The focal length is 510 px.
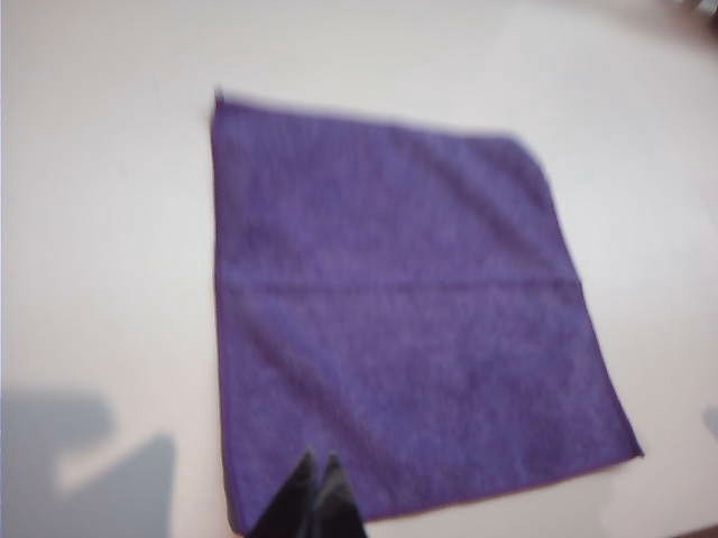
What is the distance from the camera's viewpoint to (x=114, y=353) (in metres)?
0.273

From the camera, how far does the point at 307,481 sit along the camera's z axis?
0.286ft

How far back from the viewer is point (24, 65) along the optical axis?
33.1 cm

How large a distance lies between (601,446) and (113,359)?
32.8 cm

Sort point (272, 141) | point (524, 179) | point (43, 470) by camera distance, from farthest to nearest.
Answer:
point (524, 179) → point (272, 141) → point (43, 470)

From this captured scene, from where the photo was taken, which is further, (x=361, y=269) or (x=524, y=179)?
(x=524, y=179)

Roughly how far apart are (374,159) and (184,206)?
0.512ft

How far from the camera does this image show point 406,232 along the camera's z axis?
15.33 inches

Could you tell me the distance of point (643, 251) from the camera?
1.624 ft

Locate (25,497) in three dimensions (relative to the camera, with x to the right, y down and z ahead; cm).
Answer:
(-15.6, 10.3, 23.1)

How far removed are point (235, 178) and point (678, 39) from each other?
730 millimetres

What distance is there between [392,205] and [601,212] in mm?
232

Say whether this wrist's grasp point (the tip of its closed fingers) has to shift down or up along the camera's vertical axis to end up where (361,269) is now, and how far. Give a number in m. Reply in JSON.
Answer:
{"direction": "up", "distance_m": 0.039}

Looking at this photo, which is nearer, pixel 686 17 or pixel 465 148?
pixel 465 148

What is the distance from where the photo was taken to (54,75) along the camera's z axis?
13.22 inches

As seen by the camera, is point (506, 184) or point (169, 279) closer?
point (169, 279)

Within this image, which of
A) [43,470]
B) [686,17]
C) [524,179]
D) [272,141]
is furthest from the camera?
[686,17]

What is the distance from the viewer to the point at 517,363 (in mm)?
374

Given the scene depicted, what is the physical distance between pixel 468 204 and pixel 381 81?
0.456 ft

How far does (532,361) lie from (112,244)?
0.295 meters

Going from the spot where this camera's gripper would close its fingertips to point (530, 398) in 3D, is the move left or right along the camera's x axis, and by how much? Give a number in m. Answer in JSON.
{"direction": "right", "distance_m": 0.124}

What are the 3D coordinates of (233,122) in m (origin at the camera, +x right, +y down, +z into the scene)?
(-0.098, -0.108, 0.372)

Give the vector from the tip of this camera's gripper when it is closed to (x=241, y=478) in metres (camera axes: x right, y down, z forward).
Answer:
(-0.057, 0.071, 0.174)

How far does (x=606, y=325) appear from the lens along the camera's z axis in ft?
1.419

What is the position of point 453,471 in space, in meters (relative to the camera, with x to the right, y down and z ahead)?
(0.053, 0.125, 0.317)

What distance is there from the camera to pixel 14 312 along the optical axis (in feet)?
0.862

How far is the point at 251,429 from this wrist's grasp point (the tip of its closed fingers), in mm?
201
